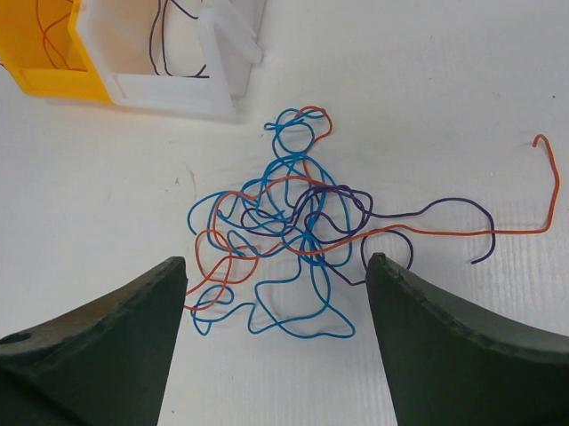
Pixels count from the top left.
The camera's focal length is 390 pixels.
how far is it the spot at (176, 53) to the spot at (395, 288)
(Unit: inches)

That's roughly 12.5 inches.

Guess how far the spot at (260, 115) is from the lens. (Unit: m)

Its depth is about 0.313 meters.

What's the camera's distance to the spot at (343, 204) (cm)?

That's 27.9 centimeters.

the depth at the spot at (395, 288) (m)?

0.114 meters or so.

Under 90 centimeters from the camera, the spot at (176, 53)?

yep

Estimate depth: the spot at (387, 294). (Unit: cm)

Roughly 12.2 centimeters.

